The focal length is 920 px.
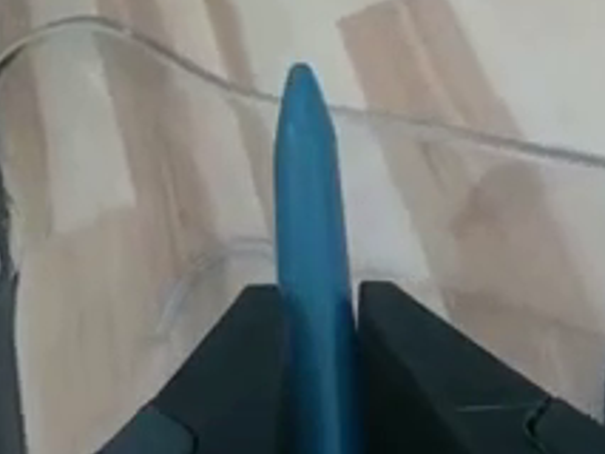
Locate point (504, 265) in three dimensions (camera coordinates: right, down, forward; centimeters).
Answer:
(5.7, 1.1, 27.3)

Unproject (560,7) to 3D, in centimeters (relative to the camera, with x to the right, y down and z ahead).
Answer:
(8.3, -7.2, 30.1)

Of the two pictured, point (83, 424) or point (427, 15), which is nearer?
point (83, 424)

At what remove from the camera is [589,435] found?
0.235 feet

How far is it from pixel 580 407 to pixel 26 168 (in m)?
0.213

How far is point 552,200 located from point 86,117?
17.4 centimetres

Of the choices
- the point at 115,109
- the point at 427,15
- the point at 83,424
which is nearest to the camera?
the point at 83,424

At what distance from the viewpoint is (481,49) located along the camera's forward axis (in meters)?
0.304

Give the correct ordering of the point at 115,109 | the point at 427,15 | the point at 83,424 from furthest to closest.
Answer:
the point at 115,109, the point at 427,15, the point at 83,424

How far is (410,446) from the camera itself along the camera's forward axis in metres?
0.084

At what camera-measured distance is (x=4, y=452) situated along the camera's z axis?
0.300 metres

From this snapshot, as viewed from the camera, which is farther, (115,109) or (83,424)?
(115,109)

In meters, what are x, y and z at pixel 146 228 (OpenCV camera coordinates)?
(-0.054, 0.000, 0.317)

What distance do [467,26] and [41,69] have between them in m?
0.171

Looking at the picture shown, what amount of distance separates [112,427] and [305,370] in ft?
0.676

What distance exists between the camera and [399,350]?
0.289 feet

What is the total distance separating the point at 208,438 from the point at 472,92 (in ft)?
0.803

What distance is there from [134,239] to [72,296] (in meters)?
0.029

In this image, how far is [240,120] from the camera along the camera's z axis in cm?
32.3

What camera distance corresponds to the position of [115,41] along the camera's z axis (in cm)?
35.8

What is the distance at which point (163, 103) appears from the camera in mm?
337

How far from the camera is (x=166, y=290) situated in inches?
11.99
